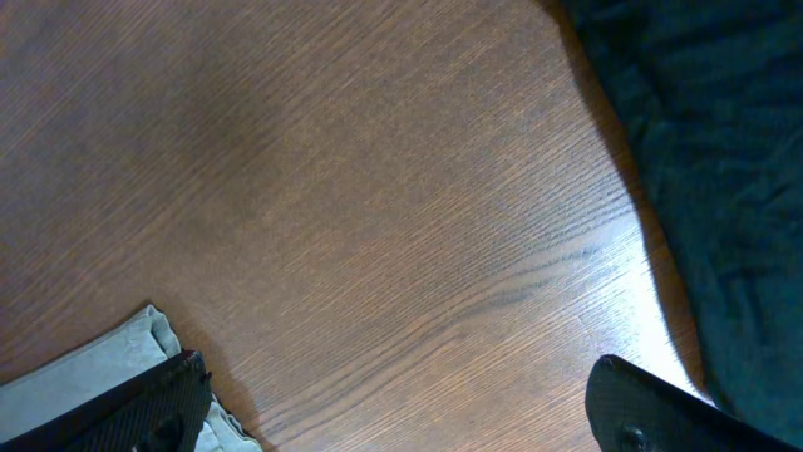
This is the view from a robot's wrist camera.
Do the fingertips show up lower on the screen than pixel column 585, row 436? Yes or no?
No.
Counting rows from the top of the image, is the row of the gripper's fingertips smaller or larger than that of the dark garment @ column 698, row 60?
Larger.
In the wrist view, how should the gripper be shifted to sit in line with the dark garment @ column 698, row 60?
Right by 0.149 metres, up by 0.062 metres.
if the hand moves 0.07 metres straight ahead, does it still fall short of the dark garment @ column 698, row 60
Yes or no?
Yes.
